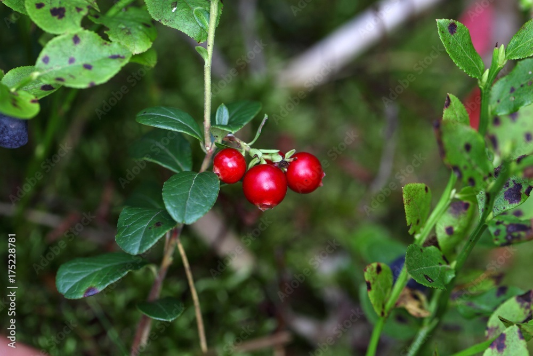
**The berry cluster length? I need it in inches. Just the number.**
0.7

